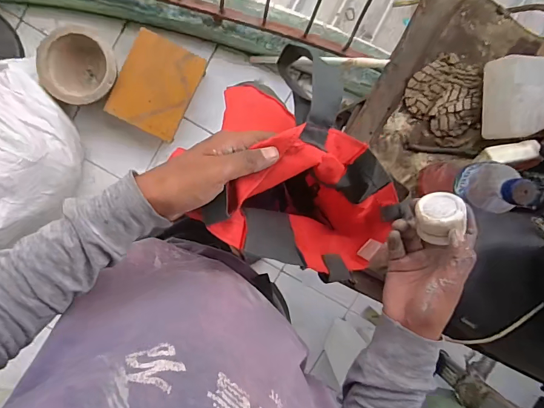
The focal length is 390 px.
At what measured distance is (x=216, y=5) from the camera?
1154mm

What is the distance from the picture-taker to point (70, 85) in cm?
122.7

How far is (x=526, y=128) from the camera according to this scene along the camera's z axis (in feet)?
2.035

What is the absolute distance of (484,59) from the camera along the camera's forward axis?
26.07 inches

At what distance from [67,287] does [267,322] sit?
0.188m

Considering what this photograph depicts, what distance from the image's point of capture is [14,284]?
294 millimetres

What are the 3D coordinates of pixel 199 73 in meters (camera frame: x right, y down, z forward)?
(-0.233, -0.416, 1.223)

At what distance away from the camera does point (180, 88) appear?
4.008ft

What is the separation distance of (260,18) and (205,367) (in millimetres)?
1113

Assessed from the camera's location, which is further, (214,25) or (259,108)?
(214,25)

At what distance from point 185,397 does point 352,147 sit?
0.288 meters

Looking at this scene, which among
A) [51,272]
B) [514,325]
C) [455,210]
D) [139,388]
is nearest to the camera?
[139,388]

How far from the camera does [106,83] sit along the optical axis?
3.854 feet

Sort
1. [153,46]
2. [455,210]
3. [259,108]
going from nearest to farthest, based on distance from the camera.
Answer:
[455,210], [259,108], [153,46]

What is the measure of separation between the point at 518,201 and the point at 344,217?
227mm

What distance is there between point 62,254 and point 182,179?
4.38 inches

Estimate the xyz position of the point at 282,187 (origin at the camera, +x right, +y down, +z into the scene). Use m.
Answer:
(0.017, -0.028, 0.642)

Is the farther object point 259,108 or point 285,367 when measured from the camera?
point 259,108

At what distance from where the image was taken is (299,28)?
4.027 feet

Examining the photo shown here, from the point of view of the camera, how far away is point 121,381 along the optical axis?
19.6 cm

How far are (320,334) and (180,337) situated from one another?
1.250 metres

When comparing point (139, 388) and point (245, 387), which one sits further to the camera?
point (245, 387)

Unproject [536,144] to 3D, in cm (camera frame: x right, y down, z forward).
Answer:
(42.3, -9.5, 63.3)
